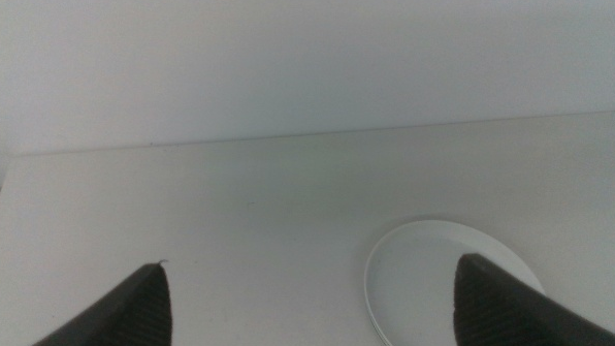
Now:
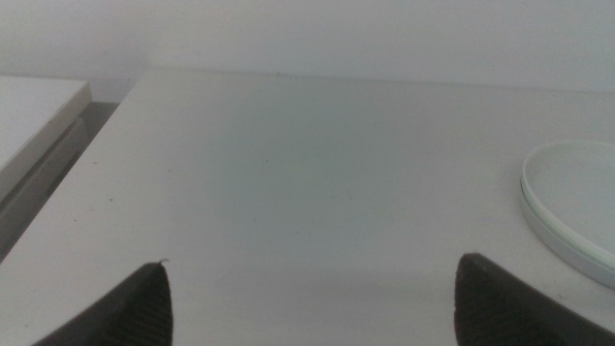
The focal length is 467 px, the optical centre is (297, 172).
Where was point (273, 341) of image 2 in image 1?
out of view
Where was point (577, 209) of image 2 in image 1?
[416, 291]
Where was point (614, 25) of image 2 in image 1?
[457, 76]
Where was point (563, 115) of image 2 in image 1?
[417, 165]
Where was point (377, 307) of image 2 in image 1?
out of view
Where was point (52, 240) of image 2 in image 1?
out of view
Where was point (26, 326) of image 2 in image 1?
out of view
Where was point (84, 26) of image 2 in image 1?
out of view
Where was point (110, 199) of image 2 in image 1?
out of view
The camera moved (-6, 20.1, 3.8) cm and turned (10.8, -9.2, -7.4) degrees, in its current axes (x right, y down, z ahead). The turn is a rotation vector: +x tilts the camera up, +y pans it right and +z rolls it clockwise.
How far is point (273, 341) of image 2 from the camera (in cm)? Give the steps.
Match in image 1: out of view, so can't triangulate
Depth by eye ≈ 28.0 cm
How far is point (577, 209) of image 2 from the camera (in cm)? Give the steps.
Match in image 1: (416, 291)
Lens distortion: small
Without the rotation = (416, 291) rotated by (-10.8, 9.2, 7.4) degrees = (488, 423)
Shift in y = 423 − 209 = 214 px
Pixels from centre = 423 − 172 = 251 px
Depth = (focal length × move down − pixels from centre × move ahead) / shift = (467 × 20.1 − 251 × 3.8) / 214 = (9386.7 − 953.8) / 214 = 8432.9 / 214 = 39.4 cm
